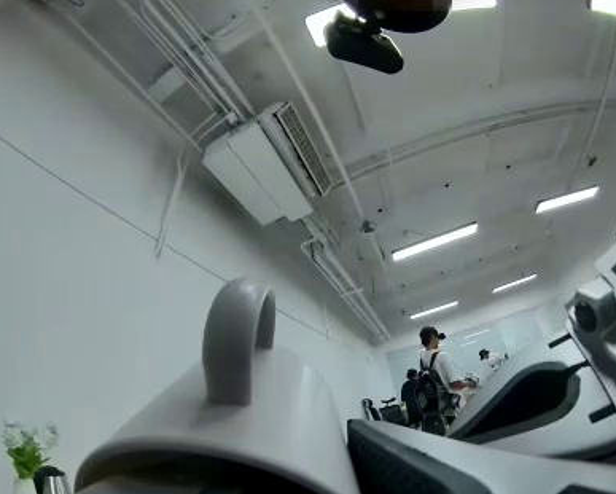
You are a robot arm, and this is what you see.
Kindly provide the distance between the spot at (272, 282) and the spot at (419, 222). Report lengths in centimeters. Digits only.
258
From this vantage point, how far off is the spot at (124, 227), in centimeters? Digits only.
122
Where along the depth axis is the spot at (471, 282), counting from the camera, in centimeters? Digits only.
513
What's farther from the viewpoint: the spot at (309, 305) or the spot at (293, 193)?
spot at (309, 305)
Is the spot at (419, 222) further back in the scene than the spot at (272, 282)? (yes/no)
Yes.
Range to the spot at (478, 161), in centimeters? Digits only.
283
What's the spatial distance between the spot at (471, 282) and the spot at (293, 193), in centimeters? Digits only.
524
